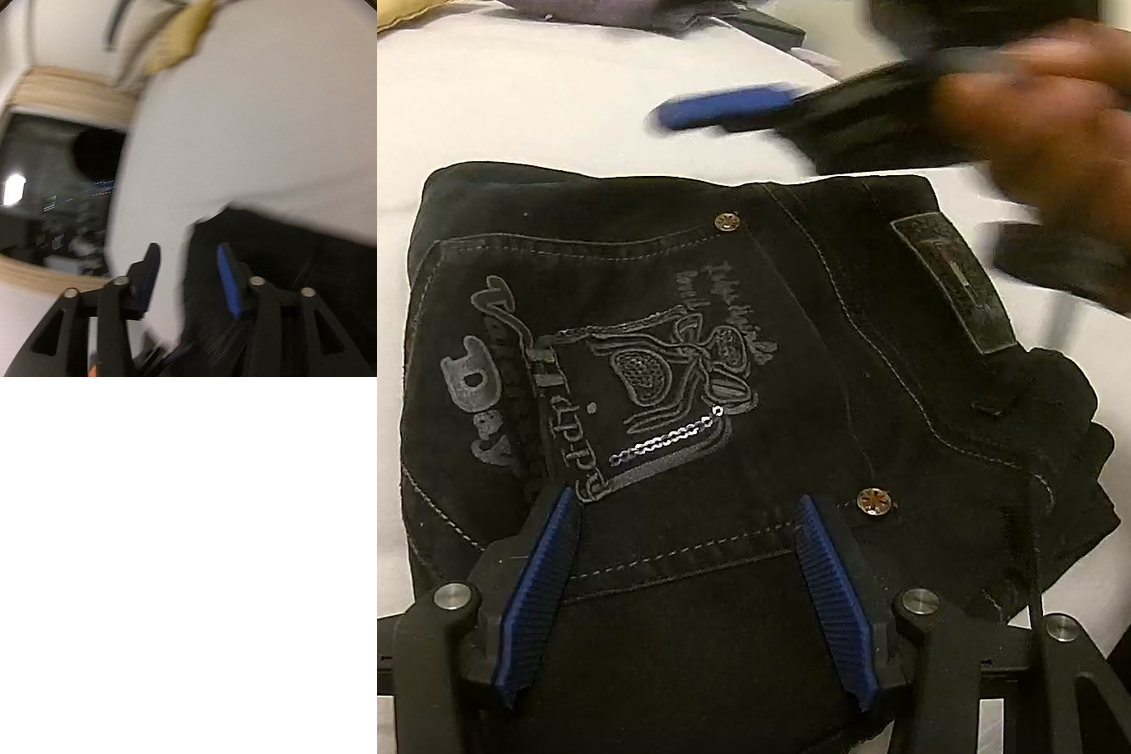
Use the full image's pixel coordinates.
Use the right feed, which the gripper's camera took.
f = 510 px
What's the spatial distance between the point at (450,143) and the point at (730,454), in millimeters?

283 millimeters.

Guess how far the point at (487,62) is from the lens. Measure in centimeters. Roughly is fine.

42 centimeters.

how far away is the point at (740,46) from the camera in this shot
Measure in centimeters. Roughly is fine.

79 centimeters.

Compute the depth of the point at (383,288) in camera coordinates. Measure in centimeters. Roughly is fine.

17 centimeters.

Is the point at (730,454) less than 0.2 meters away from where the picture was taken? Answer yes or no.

Yes.

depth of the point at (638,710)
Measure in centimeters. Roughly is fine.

9 centimeters.

